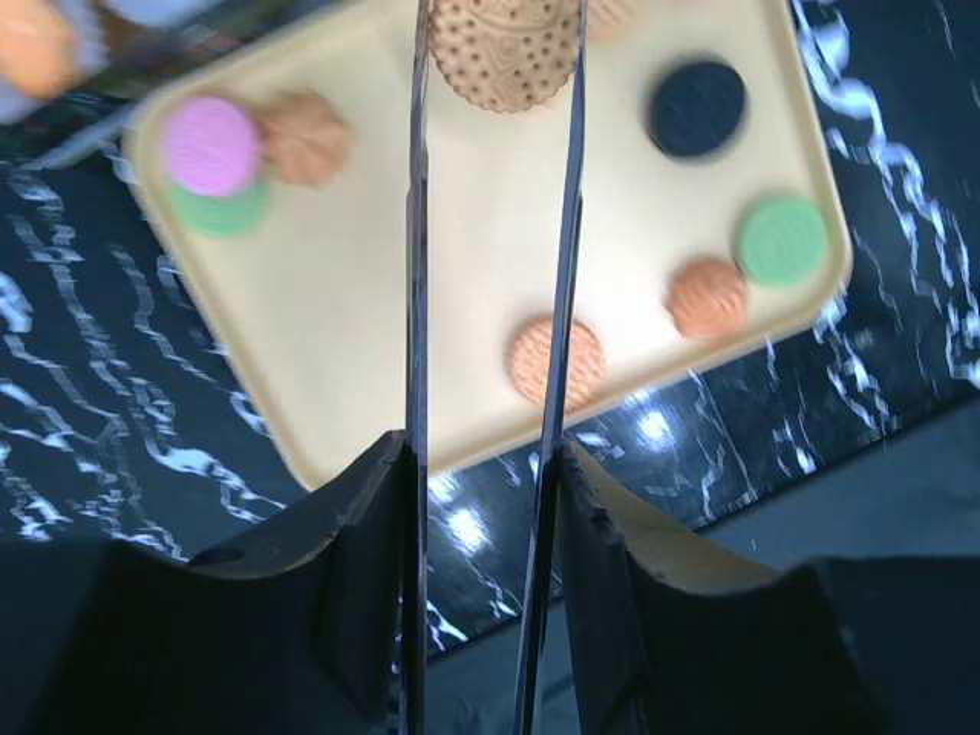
Query: If a wiper moved rightward across the whole photo, which would it pass later, the dotted tan cookie at x=506, y=54 or the orange swirl cookie at x=706, y=302?
Result: The orange swirl cookie
Query: Which arrow key, right or left, moves a cursor on this image from the dotted tan cookie at x=506, y=54 toward the orange swirl cookie at x=706, y=302?
Result: Right
Query: Suppose a cable pulls the dotted tan cookie at x=506, y=54 and the orange swirl cookie at x=706, y=302 toward the lens at the same speed. Does the orange swirl cookie at x=706, y=302 arrive first?
Result: No
Query: Moving straight at a fixed speed, which of the dotted tan cookie at x=506, y=54 or the orange swirl cookie at x=706, y=302 would take the camera fewer seconds to touch?
Result: The dotted tan cookie
